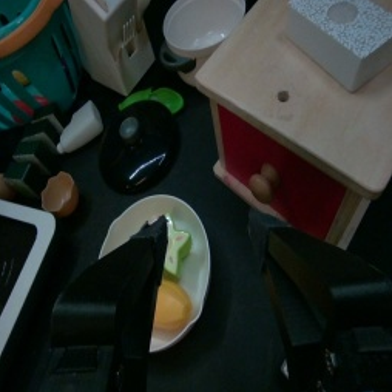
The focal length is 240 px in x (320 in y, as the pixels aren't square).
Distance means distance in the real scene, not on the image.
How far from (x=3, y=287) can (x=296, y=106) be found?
326 millimetres

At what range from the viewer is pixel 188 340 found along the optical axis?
8.70 inches

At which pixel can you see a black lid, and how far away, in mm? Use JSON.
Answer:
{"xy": [137, 155], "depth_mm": 319}

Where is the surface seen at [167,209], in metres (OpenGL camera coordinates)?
(-0.031, -0.011, -0.263)

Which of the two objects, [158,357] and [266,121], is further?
[158,357]

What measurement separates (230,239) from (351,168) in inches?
5.16

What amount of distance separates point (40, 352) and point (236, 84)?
280 mm

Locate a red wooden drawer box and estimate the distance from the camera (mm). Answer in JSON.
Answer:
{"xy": [300, 161], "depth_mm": 176}

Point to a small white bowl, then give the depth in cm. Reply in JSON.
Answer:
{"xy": [127, 225], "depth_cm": 26.5}

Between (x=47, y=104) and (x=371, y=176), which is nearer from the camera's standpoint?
(x=371, y=176)

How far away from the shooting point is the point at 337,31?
16.0cm

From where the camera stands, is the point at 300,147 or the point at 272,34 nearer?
the point at 300,147

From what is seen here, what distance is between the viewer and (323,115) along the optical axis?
0.16 meters

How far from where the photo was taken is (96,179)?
33.8cm

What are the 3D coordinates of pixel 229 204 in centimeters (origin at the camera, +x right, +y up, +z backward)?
(3.7, -0.7, -26.9)

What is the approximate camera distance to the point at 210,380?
20.4cm

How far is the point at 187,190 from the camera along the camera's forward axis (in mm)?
291

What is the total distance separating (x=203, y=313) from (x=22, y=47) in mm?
329

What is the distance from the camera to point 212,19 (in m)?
0.37

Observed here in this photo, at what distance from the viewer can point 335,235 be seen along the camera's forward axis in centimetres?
19.4
